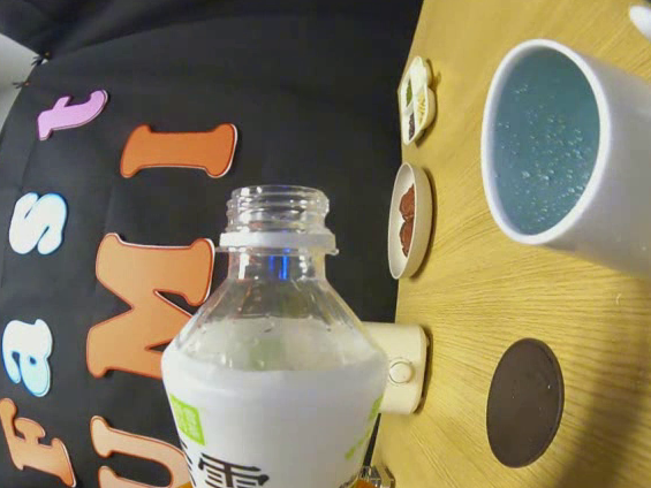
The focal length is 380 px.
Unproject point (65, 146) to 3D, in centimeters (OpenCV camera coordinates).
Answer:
(-72.6, -37.7, 88.6)

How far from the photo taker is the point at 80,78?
0.971 m

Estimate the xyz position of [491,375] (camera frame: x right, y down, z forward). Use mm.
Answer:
(132, 108, 256)

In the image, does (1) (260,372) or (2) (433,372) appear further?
(2) (433,372)

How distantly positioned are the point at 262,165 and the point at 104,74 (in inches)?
28.91

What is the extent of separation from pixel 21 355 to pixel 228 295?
3.498ft

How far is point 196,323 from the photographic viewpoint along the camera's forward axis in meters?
0.085

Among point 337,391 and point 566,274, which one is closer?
point 337,391

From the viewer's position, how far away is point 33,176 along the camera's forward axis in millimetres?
878

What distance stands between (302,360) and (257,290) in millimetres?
23

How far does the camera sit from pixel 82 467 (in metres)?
0.641

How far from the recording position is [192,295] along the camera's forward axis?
719 mm

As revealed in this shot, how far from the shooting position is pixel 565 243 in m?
0.072

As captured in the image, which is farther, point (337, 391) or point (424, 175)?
point (424, 175)

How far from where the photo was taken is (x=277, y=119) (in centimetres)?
82.9

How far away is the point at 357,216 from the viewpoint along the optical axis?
0.754 metres

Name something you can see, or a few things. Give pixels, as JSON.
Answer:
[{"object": "uncapped clear plastic bottle", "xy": [272, 409]}, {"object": "white ceramic mug", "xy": [620, 168]}]

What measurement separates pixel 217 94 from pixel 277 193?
36.12 inches
